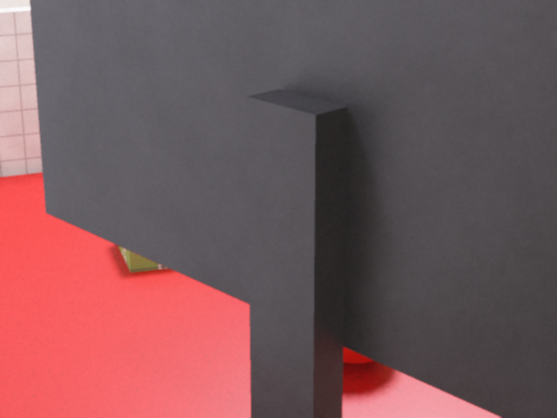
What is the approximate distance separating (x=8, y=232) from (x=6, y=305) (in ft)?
0.622

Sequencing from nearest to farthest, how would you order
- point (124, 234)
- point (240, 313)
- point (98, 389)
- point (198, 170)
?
point (198, 170), point (124, 234), point (98, 389), point (240, 313)

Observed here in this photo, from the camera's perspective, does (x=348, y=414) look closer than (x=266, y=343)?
No

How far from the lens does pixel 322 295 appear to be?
67.2 cm

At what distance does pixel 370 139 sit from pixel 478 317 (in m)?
0.112

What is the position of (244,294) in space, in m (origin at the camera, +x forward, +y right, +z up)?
(0.758, -0.022, -0.055)

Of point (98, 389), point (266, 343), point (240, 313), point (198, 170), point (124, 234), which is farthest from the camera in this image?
point (240, 313)

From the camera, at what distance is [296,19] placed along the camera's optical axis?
0.663 metres

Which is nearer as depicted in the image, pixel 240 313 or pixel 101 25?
pixel 101 25

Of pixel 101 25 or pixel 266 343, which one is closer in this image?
pixel 266 343

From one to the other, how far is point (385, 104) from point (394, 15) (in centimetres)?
4.8

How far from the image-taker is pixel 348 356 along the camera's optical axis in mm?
940

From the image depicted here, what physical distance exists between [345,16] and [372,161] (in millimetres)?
80

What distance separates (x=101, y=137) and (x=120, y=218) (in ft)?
0.194

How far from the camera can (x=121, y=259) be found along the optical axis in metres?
1.178

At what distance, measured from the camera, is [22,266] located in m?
1.162

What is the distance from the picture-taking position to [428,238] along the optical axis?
62.9 centimetres

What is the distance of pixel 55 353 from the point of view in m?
0.985

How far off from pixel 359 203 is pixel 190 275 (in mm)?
178

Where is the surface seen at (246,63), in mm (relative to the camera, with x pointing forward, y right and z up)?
(702, -19, 87)

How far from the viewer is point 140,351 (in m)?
0.987

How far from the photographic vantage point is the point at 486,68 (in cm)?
57.4

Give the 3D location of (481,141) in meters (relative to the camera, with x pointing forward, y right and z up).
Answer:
(0.587, 0.101, 0.034)
